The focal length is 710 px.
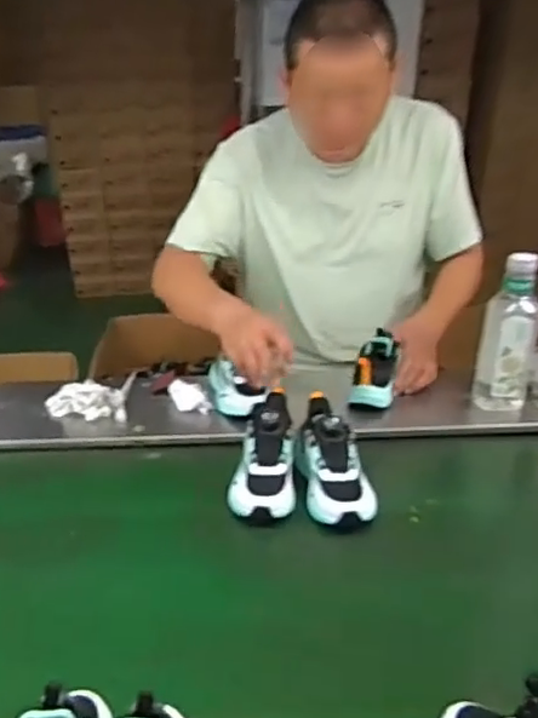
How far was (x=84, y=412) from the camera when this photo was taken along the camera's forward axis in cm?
118.0

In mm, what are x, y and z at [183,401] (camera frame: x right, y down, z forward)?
(-149, 76, 1230)

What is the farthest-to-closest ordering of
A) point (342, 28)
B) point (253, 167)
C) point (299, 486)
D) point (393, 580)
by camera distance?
1. point (253, 167)
2. point (342, 28)
3. point (299, 486)
4. point (393, 580)

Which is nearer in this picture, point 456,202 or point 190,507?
point 190,507

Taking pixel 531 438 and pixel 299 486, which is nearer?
pixel 299 486

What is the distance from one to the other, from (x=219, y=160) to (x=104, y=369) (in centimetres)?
87.1

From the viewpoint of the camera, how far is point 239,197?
1.457 meters

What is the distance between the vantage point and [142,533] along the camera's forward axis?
105.5cm

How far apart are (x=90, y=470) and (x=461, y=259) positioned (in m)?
0.881

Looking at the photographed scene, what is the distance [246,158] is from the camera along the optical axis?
1.451 meters

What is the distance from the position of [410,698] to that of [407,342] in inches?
25.75

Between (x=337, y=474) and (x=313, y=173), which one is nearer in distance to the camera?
(x=337, y=474)

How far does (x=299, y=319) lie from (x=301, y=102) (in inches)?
15.98

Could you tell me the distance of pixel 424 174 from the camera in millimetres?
1490

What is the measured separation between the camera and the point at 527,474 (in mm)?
1253

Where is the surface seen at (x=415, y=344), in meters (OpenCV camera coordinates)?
(0.261, -0.020, 1.330)

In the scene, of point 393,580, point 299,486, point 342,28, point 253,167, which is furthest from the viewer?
point 253,167

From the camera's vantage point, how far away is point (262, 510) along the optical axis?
93.1 cm

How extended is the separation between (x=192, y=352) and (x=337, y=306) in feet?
2.046

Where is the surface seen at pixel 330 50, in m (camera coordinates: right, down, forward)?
(0.096, -0.501, 1.281)

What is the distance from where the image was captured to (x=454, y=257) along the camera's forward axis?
154.0 cm

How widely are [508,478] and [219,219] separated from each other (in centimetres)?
73.0

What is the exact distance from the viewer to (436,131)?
1485mm
